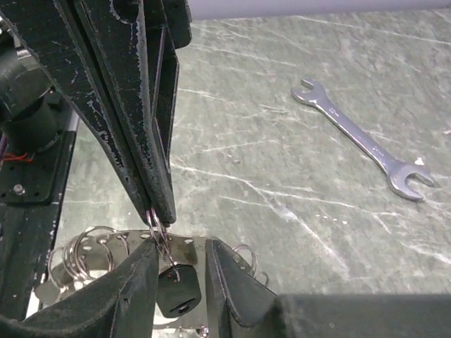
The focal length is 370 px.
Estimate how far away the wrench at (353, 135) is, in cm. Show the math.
Physical size: about 19.3 cm
Edge pixels: (295, 88), (407, 178)
Apparent size = sqrt((407 - 295)^2 + (178 - 88)^2) = 144 px
Depth = focal length * physical size / apparent size = 370 * 19.3 / 144 = 49.6 cm
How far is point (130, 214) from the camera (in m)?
0.426
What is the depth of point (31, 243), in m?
0.409
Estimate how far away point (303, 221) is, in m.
0.411
